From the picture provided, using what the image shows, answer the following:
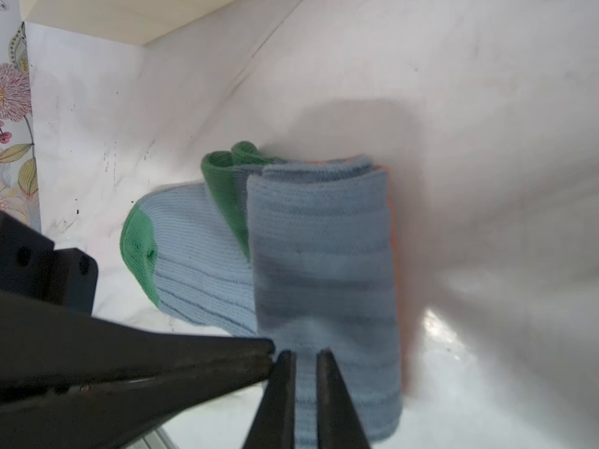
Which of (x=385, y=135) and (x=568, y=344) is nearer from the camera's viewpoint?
(x=568, y=344)

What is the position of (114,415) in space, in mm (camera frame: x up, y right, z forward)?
(-40, -42, 76)

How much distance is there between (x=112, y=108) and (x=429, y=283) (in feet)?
0.99

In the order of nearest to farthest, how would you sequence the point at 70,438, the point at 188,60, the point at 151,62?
the point at 70,438, the point at 188,60, the point at 151,62

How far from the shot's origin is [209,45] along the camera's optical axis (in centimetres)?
17.4

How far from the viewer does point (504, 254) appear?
0.10m

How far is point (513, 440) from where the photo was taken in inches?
4.09

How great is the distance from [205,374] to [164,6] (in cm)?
17.1

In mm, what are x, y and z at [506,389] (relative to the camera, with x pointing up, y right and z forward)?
(-47, 64, 102)

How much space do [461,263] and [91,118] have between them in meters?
0.37

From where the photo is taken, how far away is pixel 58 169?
44.8 cm

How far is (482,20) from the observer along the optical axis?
8.6 cm

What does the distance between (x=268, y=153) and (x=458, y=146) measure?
88 mm

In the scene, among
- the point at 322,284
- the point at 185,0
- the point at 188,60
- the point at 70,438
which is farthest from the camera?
the point at 188,60

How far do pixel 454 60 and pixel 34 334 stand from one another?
131 mm

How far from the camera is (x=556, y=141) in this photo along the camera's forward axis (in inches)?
3.20

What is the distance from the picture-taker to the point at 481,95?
9.0 cm

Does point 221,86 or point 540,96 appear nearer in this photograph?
point 540,96

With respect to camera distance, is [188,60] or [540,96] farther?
[188,60]

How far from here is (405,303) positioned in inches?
4.74

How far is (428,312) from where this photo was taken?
11.5 centimetres

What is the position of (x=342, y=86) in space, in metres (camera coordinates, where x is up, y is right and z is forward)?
(0.052, 0.017, 0.120)

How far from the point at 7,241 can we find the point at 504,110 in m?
0.16
